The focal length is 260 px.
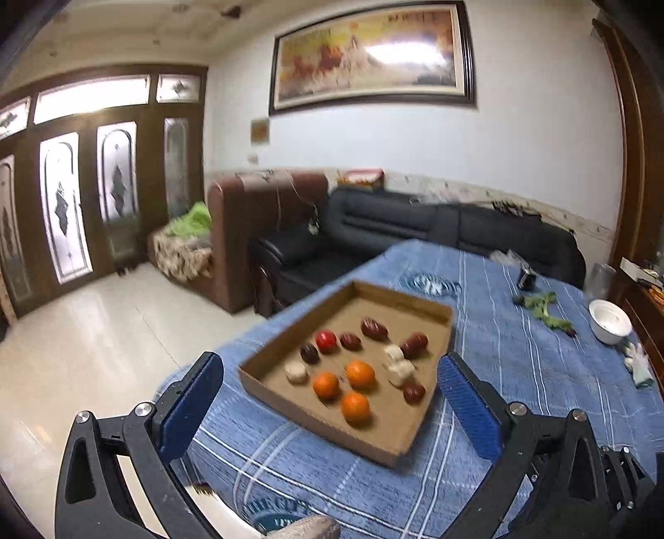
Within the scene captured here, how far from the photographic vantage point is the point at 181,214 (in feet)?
9.516

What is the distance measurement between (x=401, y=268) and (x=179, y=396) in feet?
2.077

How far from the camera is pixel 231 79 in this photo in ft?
7.387

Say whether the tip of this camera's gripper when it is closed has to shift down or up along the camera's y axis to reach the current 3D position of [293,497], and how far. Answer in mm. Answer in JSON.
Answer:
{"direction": "down", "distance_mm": 147}

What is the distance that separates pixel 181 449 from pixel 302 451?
0.176 meters

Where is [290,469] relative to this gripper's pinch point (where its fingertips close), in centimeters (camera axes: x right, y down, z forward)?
(-3.5, 13.4, 4.7)

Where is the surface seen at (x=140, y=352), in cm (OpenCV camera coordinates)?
(-124.2, 47.9, 127.4)

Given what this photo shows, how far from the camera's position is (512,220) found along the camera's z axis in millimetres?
1209

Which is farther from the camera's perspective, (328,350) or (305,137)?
(305,137)

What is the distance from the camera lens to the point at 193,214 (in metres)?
2.133

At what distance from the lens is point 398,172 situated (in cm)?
169.8

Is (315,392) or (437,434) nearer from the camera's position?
(437,434)

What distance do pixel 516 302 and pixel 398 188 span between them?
144.9 centimetres

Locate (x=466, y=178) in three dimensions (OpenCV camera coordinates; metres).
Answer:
(0.905, -0.670, 1.436)

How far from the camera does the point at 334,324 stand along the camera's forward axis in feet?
1.370

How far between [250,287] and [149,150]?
7.711 ft

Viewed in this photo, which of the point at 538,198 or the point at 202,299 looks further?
the point at 202,299

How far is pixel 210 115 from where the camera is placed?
2.665m

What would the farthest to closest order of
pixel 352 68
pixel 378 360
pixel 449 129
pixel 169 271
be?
pixel 169 271 → pixel 352 68 → pixel 449 129 → pixel 378 360

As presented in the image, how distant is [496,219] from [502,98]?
2.817 ft

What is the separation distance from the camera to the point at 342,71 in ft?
5.176

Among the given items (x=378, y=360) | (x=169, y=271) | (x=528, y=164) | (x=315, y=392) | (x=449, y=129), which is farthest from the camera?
(x=169, y=271)

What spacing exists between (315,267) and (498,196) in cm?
129.6

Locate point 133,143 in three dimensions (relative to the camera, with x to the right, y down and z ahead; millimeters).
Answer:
(-2306, -1593, 1991)

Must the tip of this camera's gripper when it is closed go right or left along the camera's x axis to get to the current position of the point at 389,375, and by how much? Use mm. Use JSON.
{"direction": "right", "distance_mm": 74}

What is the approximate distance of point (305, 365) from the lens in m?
0.327

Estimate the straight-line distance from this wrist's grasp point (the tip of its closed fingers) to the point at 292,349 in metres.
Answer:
0.237
